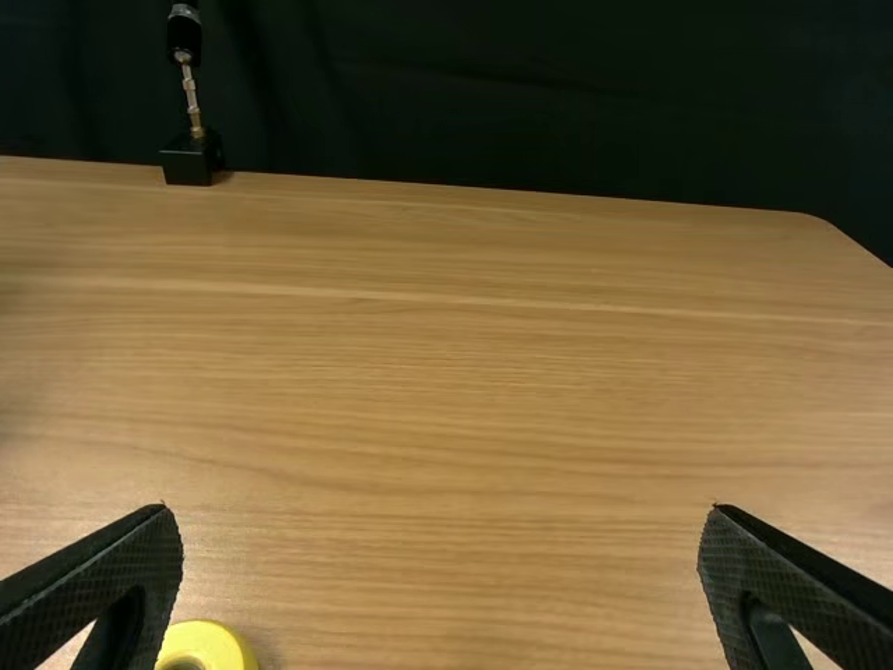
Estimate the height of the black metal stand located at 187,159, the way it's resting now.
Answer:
3.4 cm
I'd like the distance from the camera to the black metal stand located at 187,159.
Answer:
53.9 cm
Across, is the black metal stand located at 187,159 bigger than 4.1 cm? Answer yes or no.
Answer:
Yes
